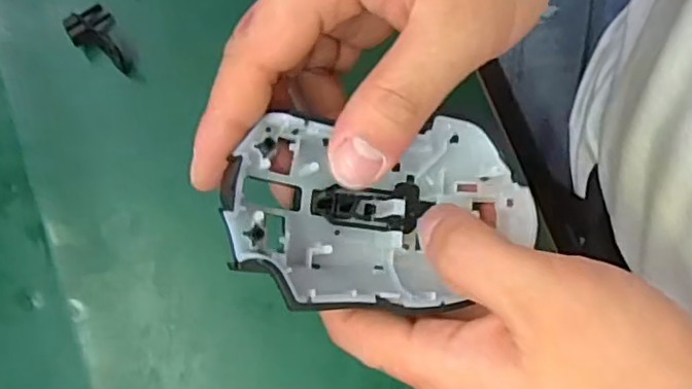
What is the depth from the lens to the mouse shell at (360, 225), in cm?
24.6
